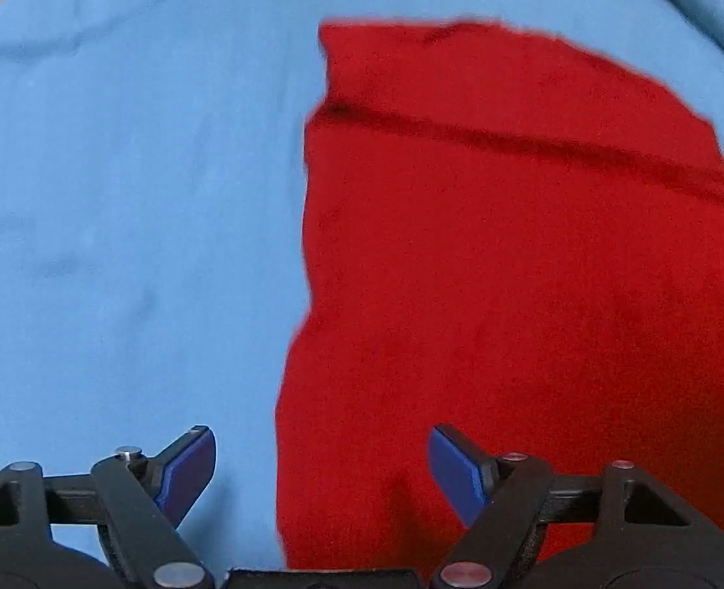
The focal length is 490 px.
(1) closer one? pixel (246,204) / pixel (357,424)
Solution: pixel (357,424)
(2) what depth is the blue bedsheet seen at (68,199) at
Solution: 25 centimeters
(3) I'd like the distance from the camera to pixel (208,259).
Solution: 25 centimeters
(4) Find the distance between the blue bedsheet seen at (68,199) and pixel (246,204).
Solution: 11 centimeters
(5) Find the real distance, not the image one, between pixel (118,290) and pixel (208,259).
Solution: 5 centimeters
